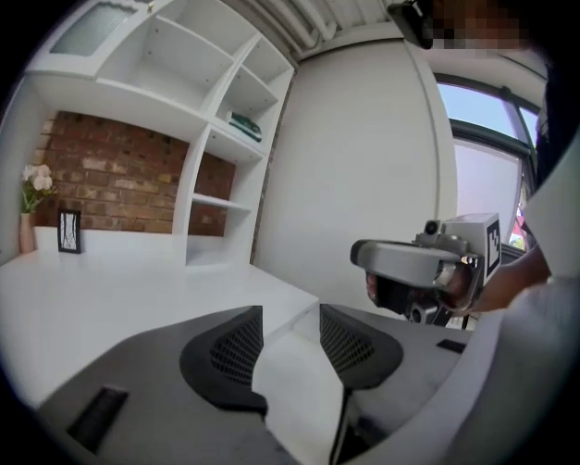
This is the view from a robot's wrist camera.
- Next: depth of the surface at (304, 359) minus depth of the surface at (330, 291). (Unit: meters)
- roughly -0.459 metres
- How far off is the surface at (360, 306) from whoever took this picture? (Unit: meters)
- roughly 0.641 metres
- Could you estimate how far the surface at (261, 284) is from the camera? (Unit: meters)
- roughly 0.446 metres
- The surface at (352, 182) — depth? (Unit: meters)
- roughly 0.701 metres
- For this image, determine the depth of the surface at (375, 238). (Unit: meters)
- roughly 0.629 metres
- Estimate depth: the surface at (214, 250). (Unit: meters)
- roughly 0.663 metres
